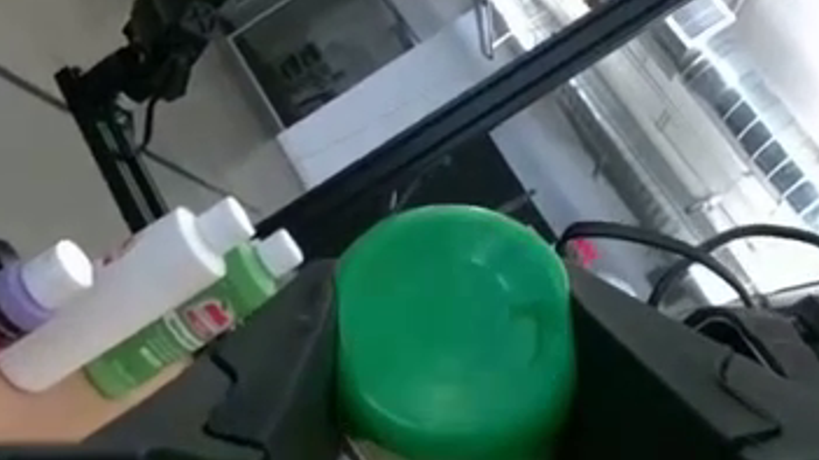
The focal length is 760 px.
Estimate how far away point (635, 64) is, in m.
3.858
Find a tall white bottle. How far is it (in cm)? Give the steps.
Pixel: (169, 265)
Opposite edges: (0, 370), (246, 214)
Size in pixels = √((246 − 0)² + (370 − 214)²) = 291 px
Actual size ≈ 16.5 cm
Depth = focal length × actual size ÷ size in pixels = 760 × 16.5 ÷ 291 = 43.1 cm
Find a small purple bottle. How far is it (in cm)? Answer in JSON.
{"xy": [15, 300], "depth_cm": 35.1}
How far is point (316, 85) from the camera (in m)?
5.018
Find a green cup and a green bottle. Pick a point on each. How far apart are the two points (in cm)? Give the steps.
Green cup: pixel (456, 300), depth ≈ 9.0 cm
Green bottle: pixel (257, 262), depth ≈ 51.0 cm
Gap in the image plane ≈ 9.7 cm
Depth gap = 51.0 − 9.0 = 42.0 cm
Total distance = √(gap in the image plane² + depth gap²) = √(9.7² + 42.0²) = 43.1 cm
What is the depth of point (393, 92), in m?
4.854
